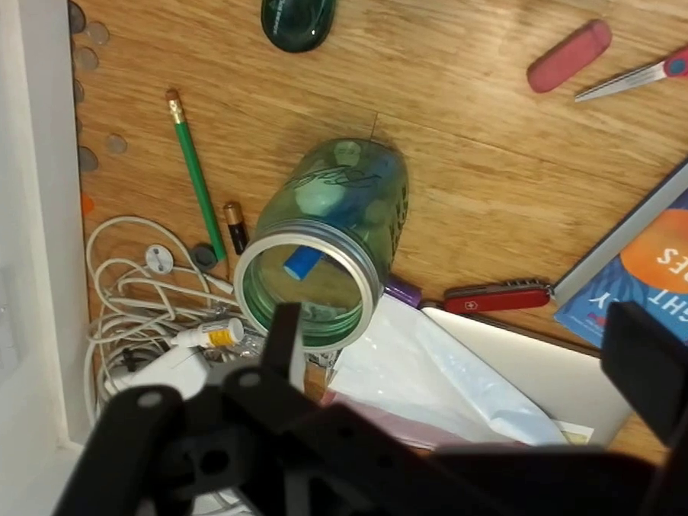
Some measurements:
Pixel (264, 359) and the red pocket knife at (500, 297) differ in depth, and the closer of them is pixel (264, 359).
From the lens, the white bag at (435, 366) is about 0.513 m away.
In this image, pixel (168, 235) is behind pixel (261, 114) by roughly 0.086 m.
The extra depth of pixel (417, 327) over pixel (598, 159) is 0.089 m.
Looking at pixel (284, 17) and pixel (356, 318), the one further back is pixel (284, 17).
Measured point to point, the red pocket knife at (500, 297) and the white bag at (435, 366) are 0.091 m apart.
